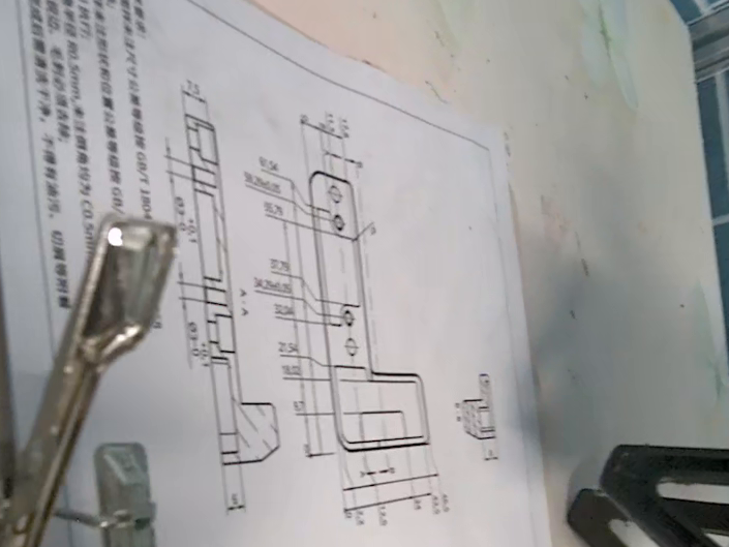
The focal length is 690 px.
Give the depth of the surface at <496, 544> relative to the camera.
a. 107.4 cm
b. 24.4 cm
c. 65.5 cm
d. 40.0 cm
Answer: b. 24.4 cm
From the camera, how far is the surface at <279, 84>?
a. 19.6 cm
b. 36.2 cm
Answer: a. 19.6 cm
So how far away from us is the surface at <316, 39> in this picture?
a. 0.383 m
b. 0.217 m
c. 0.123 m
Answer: b. 0.217 m
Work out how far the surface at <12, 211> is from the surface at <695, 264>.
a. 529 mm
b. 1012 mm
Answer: a. 529 mm
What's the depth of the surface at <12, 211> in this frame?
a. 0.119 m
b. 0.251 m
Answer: a. 0.119 m
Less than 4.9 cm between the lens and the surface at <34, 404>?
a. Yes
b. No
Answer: b. No
